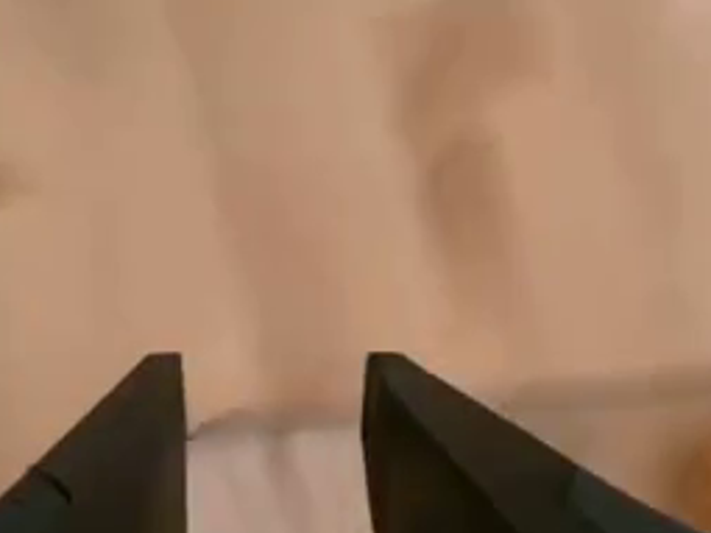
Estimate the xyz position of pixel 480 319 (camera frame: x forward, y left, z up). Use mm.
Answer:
(409, -52, -23)

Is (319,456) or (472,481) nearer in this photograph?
(472,481)

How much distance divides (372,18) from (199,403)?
7.41 inches

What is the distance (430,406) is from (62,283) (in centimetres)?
26.9

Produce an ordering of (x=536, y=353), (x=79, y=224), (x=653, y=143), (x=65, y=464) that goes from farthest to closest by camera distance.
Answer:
(x=653, y=143), (x=536, y=353), (x=79, y=224), (x=65, y=464)

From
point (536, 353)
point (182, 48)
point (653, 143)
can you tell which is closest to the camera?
point (182, 48)

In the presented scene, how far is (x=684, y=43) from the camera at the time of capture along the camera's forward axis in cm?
48.3

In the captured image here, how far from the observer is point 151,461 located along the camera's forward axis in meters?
0.075

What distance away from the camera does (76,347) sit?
0.333 m

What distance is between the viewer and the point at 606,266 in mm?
441

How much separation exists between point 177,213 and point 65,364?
2.95 inches

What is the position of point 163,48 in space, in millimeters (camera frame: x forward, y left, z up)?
(366, 80, 90)

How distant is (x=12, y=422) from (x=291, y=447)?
11.0cm

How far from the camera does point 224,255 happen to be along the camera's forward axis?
1.193 ft

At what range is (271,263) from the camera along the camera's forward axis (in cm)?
37.1

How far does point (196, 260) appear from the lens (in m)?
0.358

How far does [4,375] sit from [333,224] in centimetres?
14.9

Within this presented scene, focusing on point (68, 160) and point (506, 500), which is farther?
point (68, 160)

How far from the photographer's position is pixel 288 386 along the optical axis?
36.7 centimetres

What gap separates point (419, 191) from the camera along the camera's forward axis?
406mm

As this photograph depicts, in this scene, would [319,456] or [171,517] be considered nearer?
[171,517]

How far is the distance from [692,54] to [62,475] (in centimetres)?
47.3

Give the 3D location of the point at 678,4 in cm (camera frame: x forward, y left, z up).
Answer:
(48.6, -16.0, 13.2)
